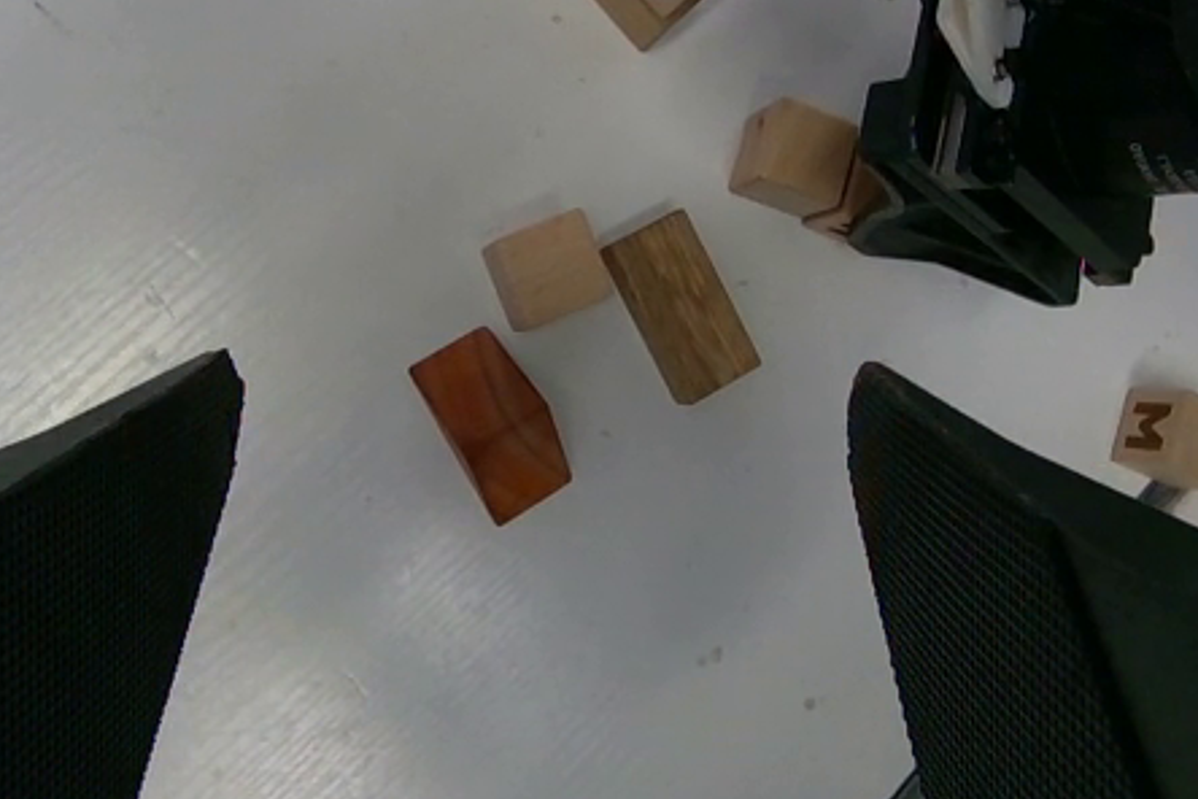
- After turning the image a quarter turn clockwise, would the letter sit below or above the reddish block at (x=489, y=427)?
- Below
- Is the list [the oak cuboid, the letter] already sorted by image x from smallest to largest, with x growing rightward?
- Yes
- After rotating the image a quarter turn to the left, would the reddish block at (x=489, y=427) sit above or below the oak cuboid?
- Below
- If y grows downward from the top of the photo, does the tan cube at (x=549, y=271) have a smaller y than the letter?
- Yes
